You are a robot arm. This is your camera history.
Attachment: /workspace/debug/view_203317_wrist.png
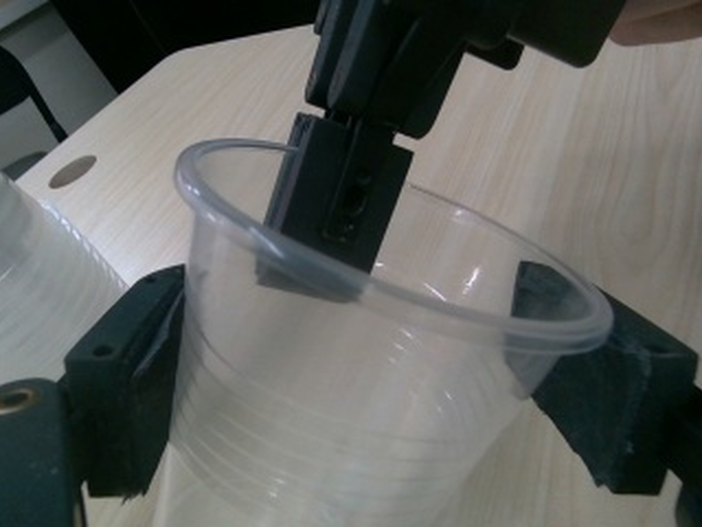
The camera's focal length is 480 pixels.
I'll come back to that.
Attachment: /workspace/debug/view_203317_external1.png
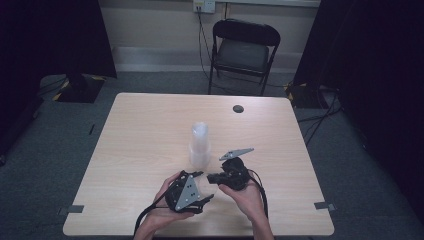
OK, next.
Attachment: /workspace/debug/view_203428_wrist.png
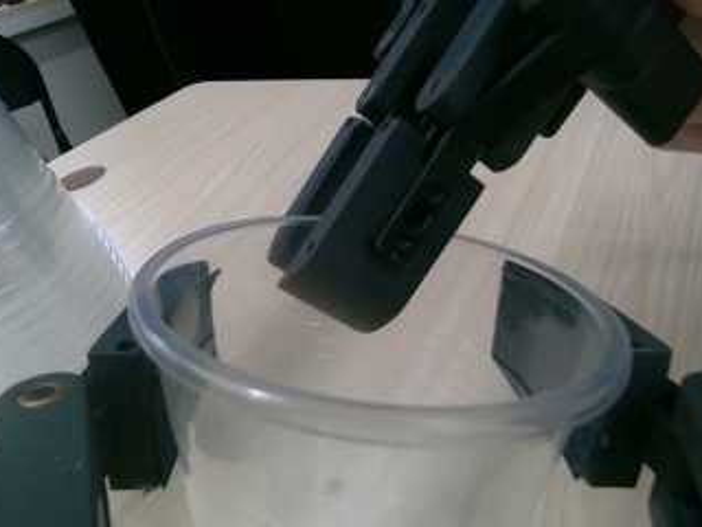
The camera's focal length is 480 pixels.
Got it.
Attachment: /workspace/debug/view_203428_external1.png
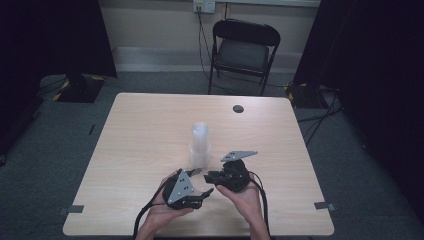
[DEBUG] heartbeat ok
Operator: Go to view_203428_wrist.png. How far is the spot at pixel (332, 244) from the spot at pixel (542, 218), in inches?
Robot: 8.6 inches
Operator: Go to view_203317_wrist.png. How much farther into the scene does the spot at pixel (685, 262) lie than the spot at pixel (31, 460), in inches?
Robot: 5.3 inches
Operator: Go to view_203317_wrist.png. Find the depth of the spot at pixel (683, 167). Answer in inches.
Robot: 8.6 inches
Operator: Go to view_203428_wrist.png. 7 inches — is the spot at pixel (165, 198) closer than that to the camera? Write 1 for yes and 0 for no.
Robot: 0
